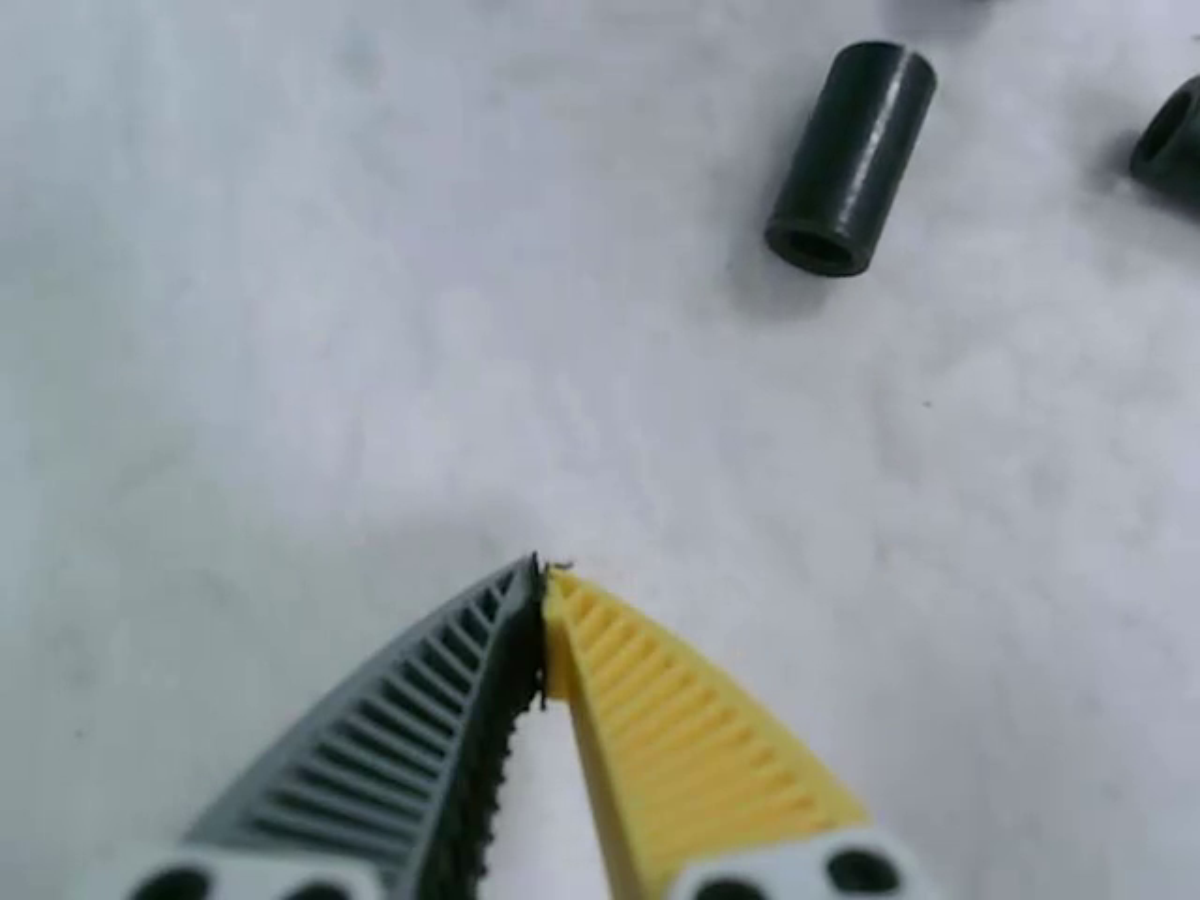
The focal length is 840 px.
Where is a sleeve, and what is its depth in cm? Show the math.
Position in the image: (852, 160)
Edges: (801, 138), (903, 177)
Size in pixels = sqrt((903 - 801)**2 + (177 - 138)**2) = 109 px
Physical size ~ 1.7 cm
Depth = focal length * physical size / size in pixels = 840 * 1.7 / 109 = 13.1 cm
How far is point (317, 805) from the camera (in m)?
0.08
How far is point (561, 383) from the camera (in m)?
0.14
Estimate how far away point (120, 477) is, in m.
0.14
